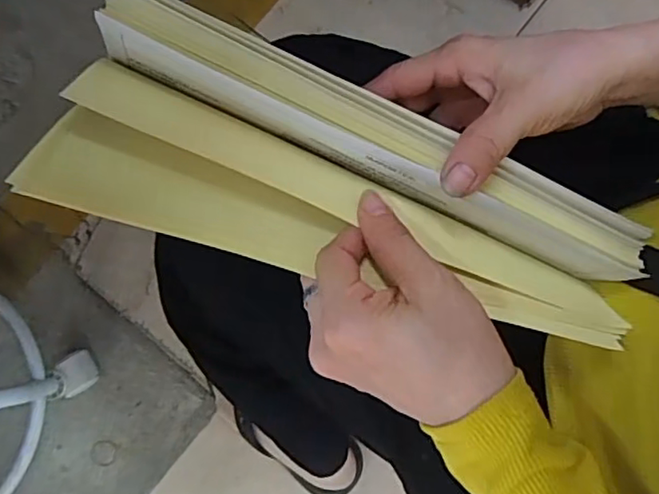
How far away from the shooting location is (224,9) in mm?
800

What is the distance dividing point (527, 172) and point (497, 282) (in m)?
0.057

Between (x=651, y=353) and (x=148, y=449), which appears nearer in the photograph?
(x=651, y=353)

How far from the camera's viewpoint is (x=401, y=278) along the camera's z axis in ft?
0.867

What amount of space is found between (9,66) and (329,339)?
761 millimetres

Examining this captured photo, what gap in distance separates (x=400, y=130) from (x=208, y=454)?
0.575 meters

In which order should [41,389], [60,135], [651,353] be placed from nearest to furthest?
[60,135], [651,353], [41,389]

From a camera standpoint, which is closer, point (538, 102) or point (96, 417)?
point (538, 102)

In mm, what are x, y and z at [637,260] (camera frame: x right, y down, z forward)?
(165, 6, 322)

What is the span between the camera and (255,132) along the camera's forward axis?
30.8 centimetres

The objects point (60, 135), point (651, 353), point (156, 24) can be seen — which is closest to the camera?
point (156, 24)

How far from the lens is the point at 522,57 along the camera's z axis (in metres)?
0.285

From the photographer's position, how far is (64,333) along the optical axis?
2.558 ft

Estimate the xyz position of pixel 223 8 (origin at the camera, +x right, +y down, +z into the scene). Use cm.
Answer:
(-14.6, -33.1, 79.9)

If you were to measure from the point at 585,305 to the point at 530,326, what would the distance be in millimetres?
48

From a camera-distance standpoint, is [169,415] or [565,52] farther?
[169,415]

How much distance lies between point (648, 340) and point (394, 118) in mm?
178

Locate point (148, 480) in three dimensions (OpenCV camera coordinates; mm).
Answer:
(-212, 272, 753)

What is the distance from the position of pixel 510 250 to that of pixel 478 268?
0.108ft

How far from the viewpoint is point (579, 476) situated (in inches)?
10.22

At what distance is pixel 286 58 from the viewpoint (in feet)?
0.879

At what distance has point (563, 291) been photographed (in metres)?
0.323

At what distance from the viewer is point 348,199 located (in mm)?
290
